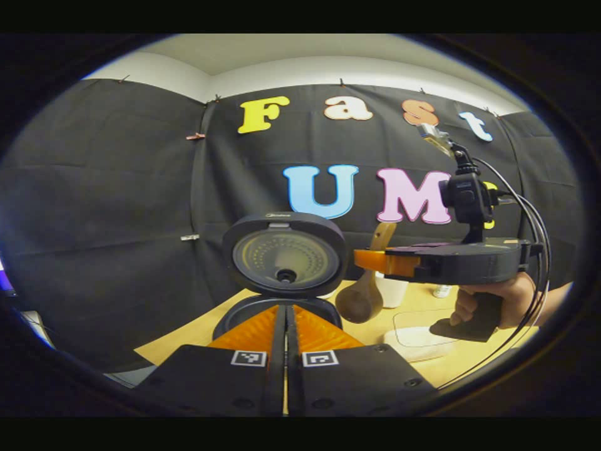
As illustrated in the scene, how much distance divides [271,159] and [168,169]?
56.0 cm

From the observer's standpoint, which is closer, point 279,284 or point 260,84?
point 279,284

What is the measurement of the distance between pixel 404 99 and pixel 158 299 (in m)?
1.765

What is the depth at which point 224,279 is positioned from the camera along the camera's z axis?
110.1 cm

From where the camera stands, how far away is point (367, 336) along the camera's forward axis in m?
0.451

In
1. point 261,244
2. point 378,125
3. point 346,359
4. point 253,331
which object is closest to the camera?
point 346,359

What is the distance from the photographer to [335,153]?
0.852 meters

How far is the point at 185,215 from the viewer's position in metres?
0.993

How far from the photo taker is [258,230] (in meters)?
0.331

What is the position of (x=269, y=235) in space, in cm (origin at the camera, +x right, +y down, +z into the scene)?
(-5.4, 1.9, 34.4)

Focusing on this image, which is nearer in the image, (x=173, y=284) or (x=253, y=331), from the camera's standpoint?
(x=253, y=331)

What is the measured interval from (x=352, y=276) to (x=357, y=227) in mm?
282

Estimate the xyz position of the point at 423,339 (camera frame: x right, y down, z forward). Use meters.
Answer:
(0.344, 0.341, 0.377)

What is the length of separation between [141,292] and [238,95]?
1329 mm

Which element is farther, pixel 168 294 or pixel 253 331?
pixel 168 294

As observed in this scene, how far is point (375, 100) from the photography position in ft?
2.473

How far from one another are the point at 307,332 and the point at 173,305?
1.175m

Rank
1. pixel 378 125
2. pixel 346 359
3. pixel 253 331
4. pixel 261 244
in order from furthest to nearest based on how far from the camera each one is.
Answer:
pixel 378 125, pixel 261 244, pixel 253 331, pixel 346 359

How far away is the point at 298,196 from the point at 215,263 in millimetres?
660

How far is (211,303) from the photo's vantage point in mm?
1166

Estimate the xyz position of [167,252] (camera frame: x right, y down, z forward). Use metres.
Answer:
(-0.709, 0.162, 0.887)

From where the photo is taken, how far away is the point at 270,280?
43.9cm

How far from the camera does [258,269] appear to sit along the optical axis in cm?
42.6
